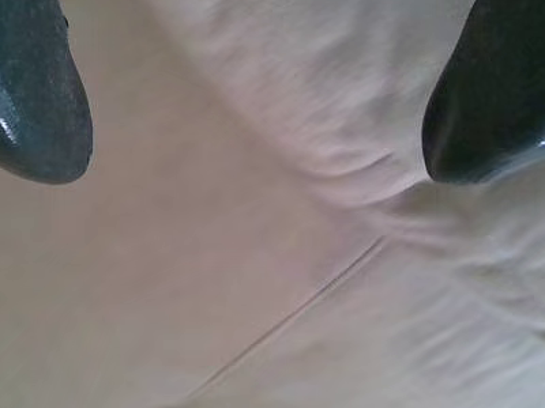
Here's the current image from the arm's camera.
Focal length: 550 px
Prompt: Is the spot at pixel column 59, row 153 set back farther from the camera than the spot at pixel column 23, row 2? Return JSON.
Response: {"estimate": true}

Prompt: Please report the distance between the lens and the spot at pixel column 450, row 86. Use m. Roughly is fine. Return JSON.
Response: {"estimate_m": 0.10}

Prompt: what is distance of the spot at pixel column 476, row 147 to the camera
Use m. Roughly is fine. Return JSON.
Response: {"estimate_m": 0.09}

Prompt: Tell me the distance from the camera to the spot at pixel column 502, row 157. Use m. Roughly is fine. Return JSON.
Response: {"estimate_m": 0.09}

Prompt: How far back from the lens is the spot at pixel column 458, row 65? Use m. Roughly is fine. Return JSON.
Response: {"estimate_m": 0.09}

